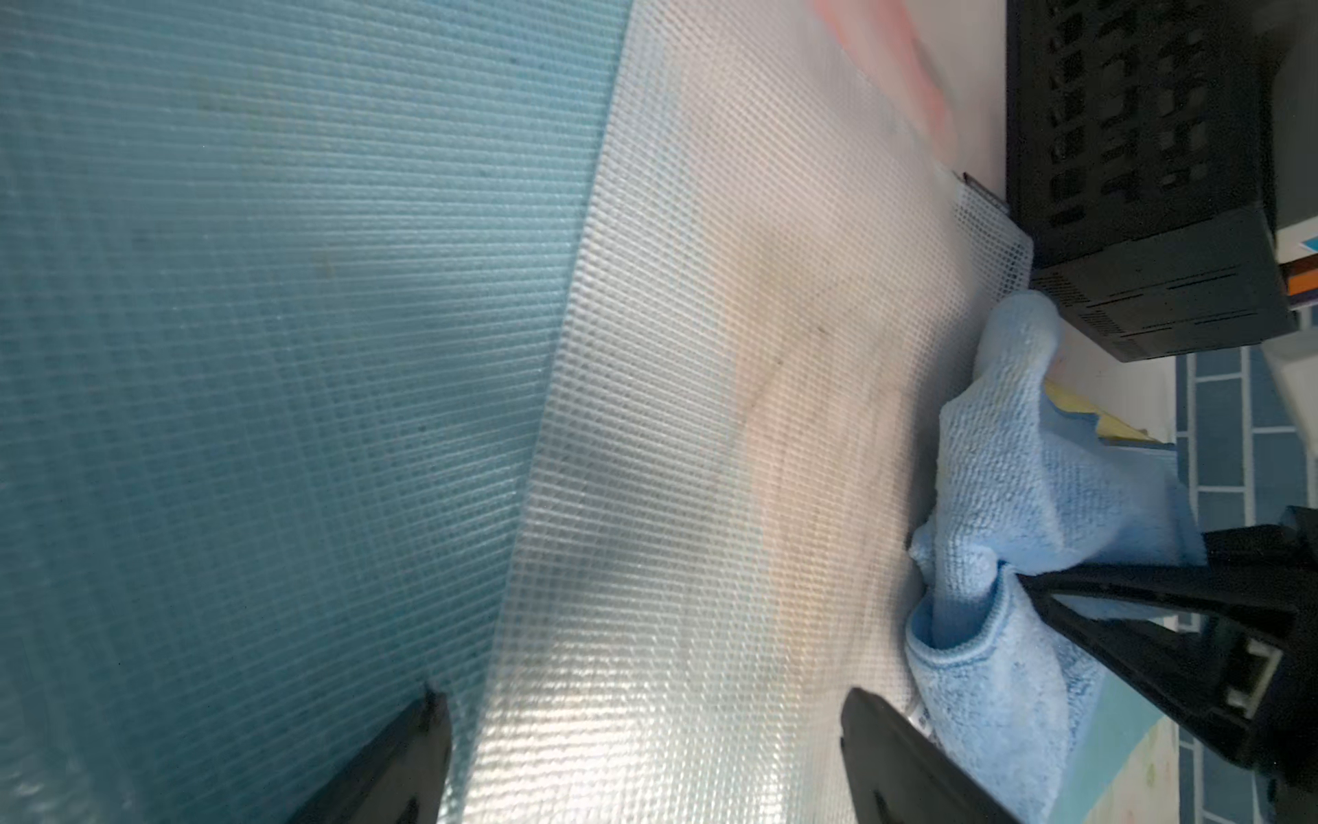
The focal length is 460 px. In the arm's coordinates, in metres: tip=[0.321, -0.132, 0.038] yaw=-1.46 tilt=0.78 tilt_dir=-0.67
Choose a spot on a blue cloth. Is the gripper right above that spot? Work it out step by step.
Blue cloth: pixel (1050, 499)
Spot straight below the gripper: (590, 660)
Error right in the image ≈ 0.167 m
Error up in the image ≈ 0.033 m
Image right, in the arm's axes = (cos(yaw), sin(yaw)) = (cos(-1.46), sin(-1.46)) = (0.111, -0.994)
Image up, in the arm's axes = (-sin(yaw), cos(yaw)) = (0.994, 0.111)
Move = error right × image right + error up × image up = 0.167 × (0.111, -0.994) + 0.033 × (0.994, 0.111) = (0.051, -0.162) m
New position = tip + move = (0.321, -0.132) + (0.051, -0.162) = (0.372, -0.294) m
Distance to move = √(0.051² + (-0.162)²) = 0.170 m
Lined up (within 0.02 m)? 0.170 ≥ 0.02, so no
